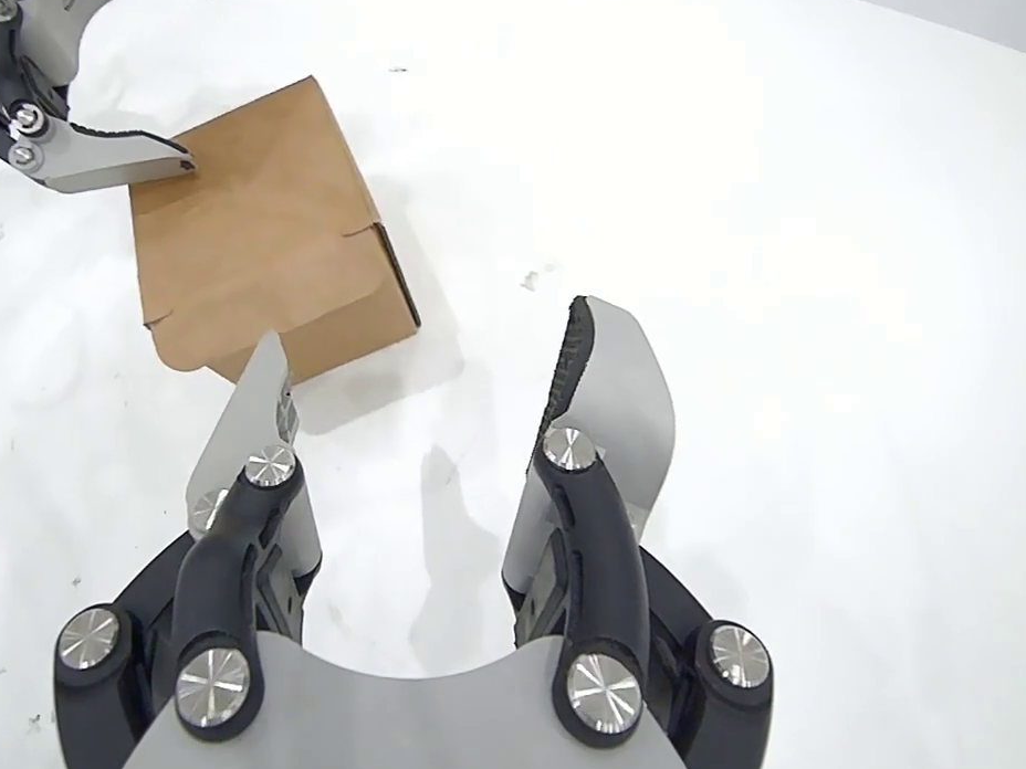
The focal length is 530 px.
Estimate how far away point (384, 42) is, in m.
0.317
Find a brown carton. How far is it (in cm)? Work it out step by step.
Location: (272, 238)
Edges: (141, 297), (373, 201)
Size in pixels = √((373 - 141)² + (297 - 201)²) = 251 px
True size ≈ 8.3 cm
Depth = focal length × true size / size in pixels = 530 × 8.3 / 251 = 17.5 cm
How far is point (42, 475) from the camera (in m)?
0.241
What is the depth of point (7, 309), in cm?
28.5
